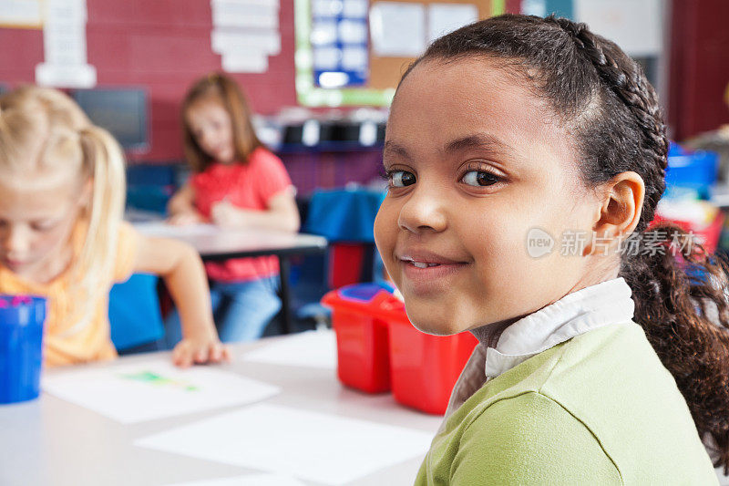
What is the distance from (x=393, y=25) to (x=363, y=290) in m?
5.07

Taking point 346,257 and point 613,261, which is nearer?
point 613,261

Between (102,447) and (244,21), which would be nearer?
(102,447)

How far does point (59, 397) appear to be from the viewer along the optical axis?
3.44 feet

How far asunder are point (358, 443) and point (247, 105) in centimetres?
247

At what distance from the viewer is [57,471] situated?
0.80 m

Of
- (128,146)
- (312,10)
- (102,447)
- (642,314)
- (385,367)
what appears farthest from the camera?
(312,10)

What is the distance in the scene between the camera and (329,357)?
1218 mm

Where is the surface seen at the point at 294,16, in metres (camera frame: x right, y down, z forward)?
(-0.51, -1.67, 5.45)

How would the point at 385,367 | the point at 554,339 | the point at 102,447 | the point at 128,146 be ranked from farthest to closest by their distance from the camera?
the point at 128,146 > the point at 385,367 > the point at 102,447 > the point at 554,339

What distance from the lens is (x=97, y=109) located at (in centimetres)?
452

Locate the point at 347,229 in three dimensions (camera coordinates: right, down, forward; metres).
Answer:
(-0.08, -0.06, 3.31)

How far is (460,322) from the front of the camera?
0.55 meters

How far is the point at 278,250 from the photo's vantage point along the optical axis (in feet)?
7.74

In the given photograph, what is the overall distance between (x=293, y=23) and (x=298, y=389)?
478 centimetres

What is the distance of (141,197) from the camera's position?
3895mm

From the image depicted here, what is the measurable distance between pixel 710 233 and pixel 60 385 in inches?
99.7

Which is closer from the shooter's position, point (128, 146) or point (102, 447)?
point (102, 447)

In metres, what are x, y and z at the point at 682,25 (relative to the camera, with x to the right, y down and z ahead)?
(2.78, -1.89, 6.45)

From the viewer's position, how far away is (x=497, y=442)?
0.47 meters

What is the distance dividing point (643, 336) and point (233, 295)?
2288mm

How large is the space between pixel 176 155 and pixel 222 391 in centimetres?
430

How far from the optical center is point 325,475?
780 mm
